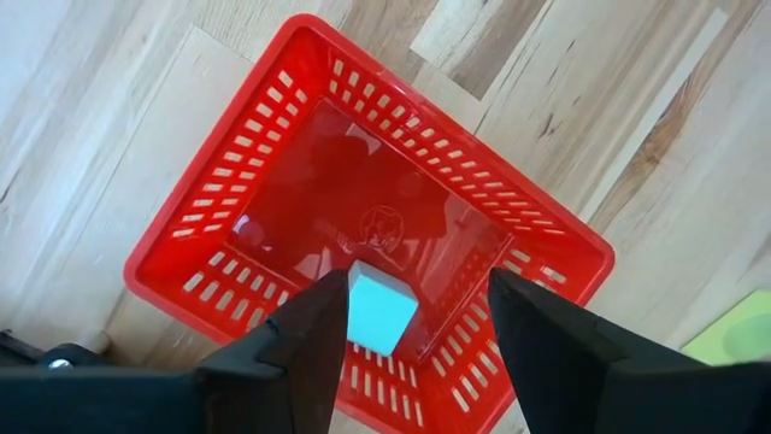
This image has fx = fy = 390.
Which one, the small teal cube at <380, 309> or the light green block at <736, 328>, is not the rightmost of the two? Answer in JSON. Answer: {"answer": "the small teal cube"}
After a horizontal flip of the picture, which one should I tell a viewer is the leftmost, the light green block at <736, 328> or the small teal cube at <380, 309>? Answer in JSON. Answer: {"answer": "the light green block"}
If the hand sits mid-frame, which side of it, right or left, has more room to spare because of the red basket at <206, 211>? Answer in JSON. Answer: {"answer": "right"}
